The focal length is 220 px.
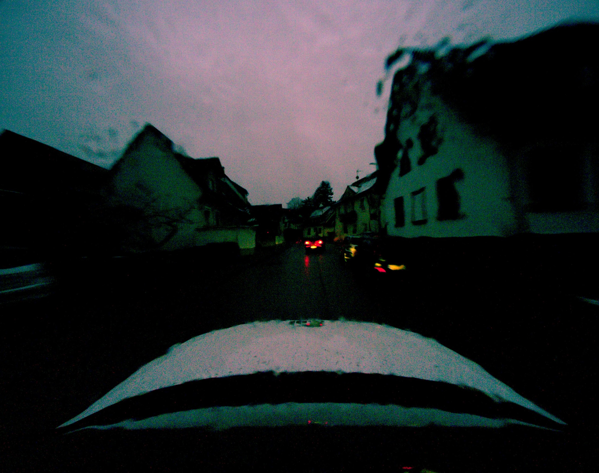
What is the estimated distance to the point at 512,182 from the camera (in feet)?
20.5

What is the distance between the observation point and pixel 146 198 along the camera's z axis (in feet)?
53.1

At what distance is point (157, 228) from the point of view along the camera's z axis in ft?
53.0

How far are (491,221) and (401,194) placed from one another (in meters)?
6.42

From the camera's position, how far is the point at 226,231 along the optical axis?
51.0 ft

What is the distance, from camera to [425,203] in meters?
10.2

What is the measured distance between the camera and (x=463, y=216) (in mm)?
7789

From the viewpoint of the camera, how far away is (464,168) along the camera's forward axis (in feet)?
25.0

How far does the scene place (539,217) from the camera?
6222mm

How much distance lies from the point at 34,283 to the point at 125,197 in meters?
14.7

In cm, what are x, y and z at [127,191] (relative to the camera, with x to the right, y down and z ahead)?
(-1272, -314, 1619)

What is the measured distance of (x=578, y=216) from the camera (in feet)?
20.3

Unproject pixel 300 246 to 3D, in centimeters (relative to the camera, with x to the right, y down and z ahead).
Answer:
(-28, 99, 2010)

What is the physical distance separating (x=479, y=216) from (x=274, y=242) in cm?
2755

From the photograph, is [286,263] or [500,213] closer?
[500,213]

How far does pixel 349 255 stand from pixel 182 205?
1234 centimetres

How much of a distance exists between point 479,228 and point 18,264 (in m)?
11.2

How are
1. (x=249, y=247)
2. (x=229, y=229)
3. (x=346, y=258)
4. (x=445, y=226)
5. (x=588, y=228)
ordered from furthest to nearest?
(x=249, y=247)
(x=229, y=229)
(x=346, y=258)
(x=445, y=226)
(x=588, y=228)

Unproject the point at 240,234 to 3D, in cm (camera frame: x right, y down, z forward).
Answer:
(-450, -2, 1608)

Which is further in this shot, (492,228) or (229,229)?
(229,229)

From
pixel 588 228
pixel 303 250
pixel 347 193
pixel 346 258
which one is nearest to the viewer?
pixel 588 228

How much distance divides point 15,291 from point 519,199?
37.3 ft

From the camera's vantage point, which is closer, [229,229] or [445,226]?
[445,226]
